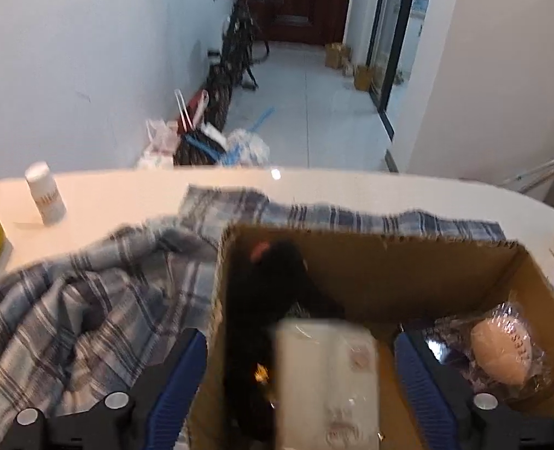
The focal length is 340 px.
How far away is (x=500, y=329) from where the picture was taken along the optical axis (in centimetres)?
16.6

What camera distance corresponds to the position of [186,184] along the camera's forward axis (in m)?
0.370

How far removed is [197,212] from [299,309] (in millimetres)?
191

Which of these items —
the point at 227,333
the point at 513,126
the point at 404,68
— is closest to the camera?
the point at 227,333

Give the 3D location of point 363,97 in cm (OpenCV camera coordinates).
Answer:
(67.8, -103.4, 251.0)

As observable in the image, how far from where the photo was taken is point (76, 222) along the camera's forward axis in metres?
0.320

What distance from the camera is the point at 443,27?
1.064 m

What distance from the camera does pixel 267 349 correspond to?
16.6 cm

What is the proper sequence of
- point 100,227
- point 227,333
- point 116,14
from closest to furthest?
1. point 227,333
2. point 100,227
3. point 116,14

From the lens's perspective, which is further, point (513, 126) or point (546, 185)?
point (546, 185)

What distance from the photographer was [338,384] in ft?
0.470

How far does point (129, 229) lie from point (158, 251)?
59 mm

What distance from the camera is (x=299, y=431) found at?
0.128 meters

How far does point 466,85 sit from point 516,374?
1.406 m

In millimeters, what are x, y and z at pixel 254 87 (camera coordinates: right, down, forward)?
(-184, -1036, 2392)

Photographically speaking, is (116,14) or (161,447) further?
(116,14)

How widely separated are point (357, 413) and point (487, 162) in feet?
5.507

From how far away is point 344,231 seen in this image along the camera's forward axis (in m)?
0.185

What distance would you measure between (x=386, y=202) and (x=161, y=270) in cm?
25.0

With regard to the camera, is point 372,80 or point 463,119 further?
point 372,80

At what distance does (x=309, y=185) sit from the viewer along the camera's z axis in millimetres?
380

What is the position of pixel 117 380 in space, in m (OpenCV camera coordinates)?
(-0.104, 0.097, 0.180)

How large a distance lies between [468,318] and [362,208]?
0.186 m
